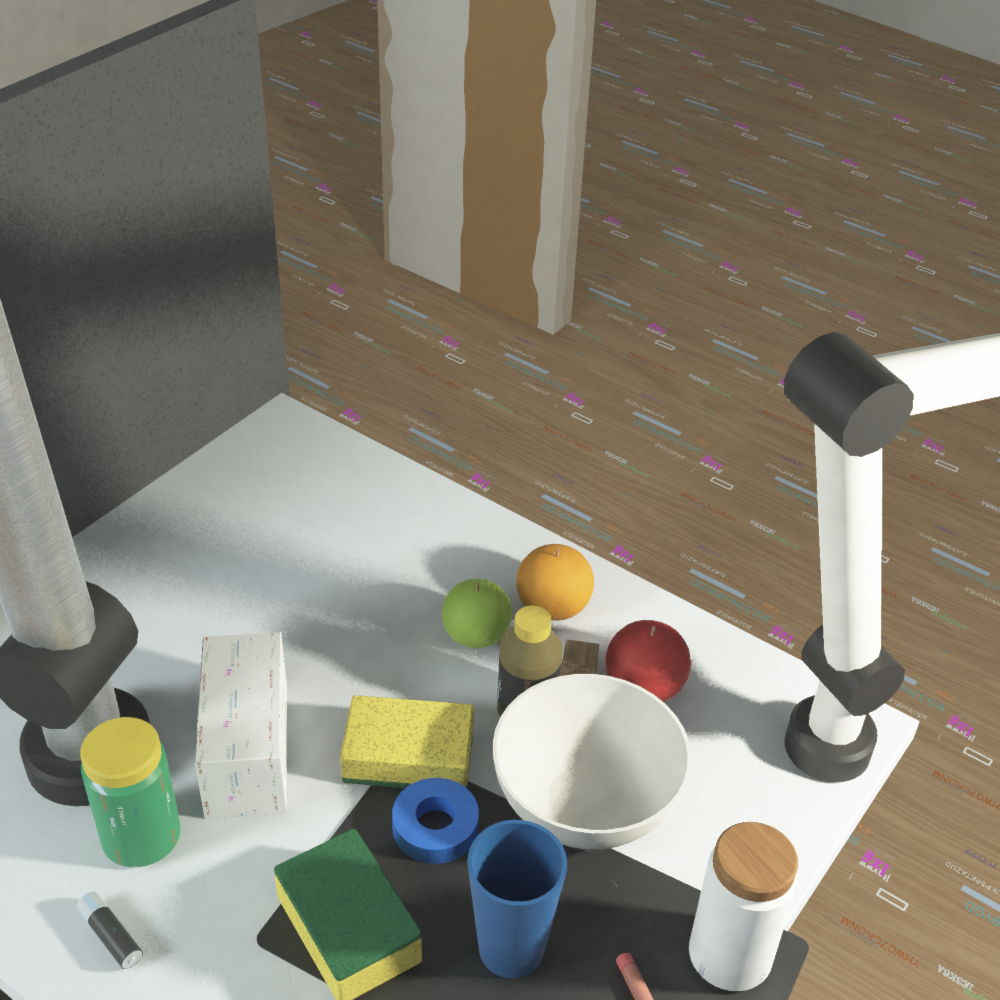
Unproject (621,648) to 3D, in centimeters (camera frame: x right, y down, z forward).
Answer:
(10.5, 12.8, 119.8)

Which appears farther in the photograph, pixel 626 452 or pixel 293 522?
pixel 626 452

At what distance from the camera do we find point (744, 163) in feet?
11.425

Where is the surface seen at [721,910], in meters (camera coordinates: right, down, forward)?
(0.153, 0.284, 0.963)

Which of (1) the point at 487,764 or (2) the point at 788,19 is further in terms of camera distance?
(2) the point at 788,19

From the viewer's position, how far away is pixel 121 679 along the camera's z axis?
4.038 feet

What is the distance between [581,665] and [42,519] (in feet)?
1.585

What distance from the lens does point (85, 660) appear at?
3.438 feet

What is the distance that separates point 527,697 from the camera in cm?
114.5

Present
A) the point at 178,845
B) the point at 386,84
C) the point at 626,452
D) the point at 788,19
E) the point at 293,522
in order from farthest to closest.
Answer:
the point at 788,19
the point at 386,84
the point at 626,452
the point at 293,522
the point at 178,845

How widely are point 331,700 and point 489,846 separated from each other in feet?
0.898

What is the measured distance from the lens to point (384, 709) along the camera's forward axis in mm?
1167

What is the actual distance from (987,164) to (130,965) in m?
3.148

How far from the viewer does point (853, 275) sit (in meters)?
3.111

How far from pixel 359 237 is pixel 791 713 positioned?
2.202 metres

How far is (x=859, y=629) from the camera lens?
1.049 metres

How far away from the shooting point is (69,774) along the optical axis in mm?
1111
